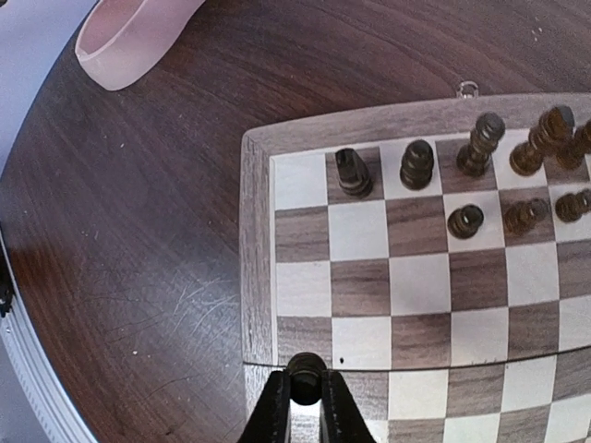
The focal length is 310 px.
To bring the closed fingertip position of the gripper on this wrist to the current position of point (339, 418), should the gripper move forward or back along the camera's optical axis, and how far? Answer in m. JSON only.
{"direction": "back", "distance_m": 0.027}

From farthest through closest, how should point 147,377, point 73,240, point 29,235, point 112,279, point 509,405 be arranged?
point 29,235, point 73,240, point 112,279, point 147,377, point 509,405

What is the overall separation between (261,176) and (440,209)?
0.102m

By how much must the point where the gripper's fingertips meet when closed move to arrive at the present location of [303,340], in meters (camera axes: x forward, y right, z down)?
(0.068, 0.000, 0.010)

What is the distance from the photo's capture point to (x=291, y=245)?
171 mm

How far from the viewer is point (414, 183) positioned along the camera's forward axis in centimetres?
14.6

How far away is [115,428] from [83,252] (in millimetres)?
186

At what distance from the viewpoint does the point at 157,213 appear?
23.9 cm

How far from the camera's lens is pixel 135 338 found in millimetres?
231

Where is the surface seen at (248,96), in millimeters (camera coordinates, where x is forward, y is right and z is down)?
(227, -40, -94)

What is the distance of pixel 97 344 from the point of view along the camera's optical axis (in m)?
0.247

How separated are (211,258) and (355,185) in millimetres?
124

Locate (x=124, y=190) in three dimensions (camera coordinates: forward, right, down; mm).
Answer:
(259, -163, -26)

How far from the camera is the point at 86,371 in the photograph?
0.821 ft

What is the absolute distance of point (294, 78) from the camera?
0.216 m

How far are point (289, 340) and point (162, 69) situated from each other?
275mm

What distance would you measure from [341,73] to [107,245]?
252mm

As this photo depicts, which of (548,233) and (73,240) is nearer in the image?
(548,233)

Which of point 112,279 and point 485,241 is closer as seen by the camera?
point 485,241

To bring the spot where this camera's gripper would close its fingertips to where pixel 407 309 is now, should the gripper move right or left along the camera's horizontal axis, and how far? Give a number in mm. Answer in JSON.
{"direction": "right", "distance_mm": 52}

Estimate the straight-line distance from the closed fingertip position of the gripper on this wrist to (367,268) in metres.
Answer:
0.077

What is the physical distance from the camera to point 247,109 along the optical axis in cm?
22.5

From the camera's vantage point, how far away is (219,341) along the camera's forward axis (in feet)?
0.669

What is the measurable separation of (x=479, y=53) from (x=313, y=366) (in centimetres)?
21.9

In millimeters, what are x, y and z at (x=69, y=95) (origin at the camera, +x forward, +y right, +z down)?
(342, -331, -178)

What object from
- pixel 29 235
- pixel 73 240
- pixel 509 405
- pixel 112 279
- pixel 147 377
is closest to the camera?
pixel 509 405

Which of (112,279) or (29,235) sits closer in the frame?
(112,279)
